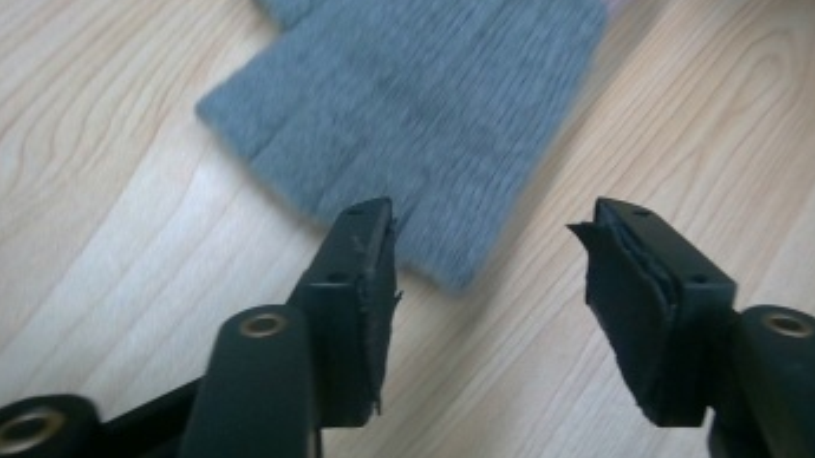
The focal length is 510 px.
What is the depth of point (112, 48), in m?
0.159
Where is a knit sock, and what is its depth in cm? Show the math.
Position in the image: (400, 102)
Endpoints: (311, 10), (547, 140)
Apparent size = sqrt((547 - 311)^2 + (140 - 10)^2) = 269 px
Real size: about 7.8 cm
Depth = focal length * real size / apparent size = 510 * 7.8 / 269 = 14.8 cm
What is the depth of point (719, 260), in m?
0.160
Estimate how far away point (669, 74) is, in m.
0.179
